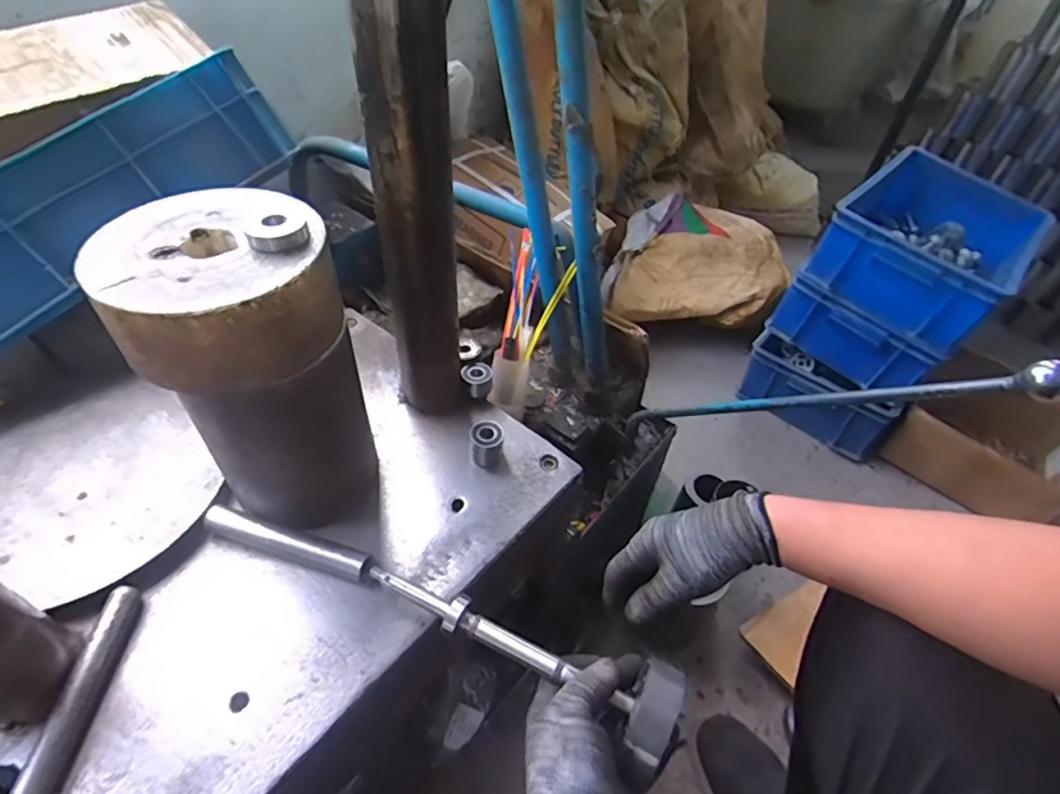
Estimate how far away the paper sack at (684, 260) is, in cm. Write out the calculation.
Edges: (601, 280), (790, 279)
Real size ≈ 46.1 cm
Apparent size = sqrt((790 - 601)^2 + (280 - 279)^2) = 189 px
Focal length ≈ 570 px
Distance = focal length * real size / apparent size = 570 * 46.1 / 189 = 139.0 cm
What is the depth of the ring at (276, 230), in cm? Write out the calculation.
Edges: (243, 233), (310, 233)
Real size ≈ 4.5 cm
Apparent size = 310 - 243 = 67 px
Distance = focal length * real size / apparent size = 570 * 4.5 / 67 = 38.3 cm
